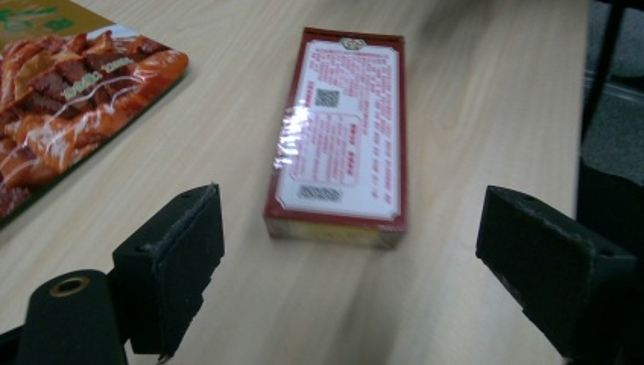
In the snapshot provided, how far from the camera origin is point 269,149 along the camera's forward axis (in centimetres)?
17.5

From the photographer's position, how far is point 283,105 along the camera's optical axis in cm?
19.1

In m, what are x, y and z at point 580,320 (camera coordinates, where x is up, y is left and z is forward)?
(-0.027, -0.051, 0.064)

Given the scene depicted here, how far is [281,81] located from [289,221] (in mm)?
101

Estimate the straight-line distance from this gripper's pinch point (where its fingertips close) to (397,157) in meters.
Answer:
0.046

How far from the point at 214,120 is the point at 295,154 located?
2.54 inches

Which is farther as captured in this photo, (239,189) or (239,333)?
(239,189)

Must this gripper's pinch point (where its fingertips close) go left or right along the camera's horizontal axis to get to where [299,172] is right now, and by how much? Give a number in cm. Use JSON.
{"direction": "left", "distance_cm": 1.9}

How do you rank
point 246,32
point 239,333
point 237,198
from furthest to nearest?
1. point 246,32
2. point 237,198
3. point 239,333

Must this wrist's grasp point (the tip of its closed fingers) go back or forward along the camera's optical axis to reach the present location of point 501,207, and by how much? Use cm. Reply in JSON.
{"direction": "back", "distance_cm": 2.8}

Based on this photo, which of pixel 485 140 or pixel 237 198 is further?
pixel 485 140

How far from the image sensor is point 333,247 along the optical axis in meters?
0.150

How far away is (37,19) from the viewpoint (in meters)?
0.215

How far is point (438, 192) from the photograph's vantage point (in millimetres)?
165

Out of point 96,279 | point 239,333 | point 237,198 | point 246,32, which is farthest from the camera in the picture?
point 246,32

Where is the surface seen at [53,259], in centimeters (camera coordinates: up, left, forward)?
(-3.4, 11.8, 14.4)

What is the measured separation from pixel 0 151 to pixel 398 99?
0.197m

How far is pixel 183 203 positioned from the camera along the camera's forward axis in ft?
0.271

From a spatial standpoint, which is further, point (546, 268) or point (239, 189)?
point (239, 189)

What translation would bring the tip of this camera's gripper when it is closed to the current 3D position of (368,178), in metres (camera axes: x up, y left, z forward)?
(0.009, -0.010, 0.028)

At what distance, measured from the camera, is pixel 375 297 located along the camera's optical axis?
14.0 cm

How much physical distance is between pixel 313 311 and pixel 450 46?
0.190m

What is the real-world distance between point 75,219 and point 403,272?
0.153 m

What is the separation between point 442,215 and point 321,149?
0.220ft

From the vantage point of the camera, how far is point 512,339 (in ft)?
0.436

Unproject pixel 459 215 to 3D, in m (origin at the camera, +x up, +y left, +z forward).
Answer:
(-0.016, -0.066, 0.159)

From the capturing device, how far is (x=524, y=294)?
0.078 meters
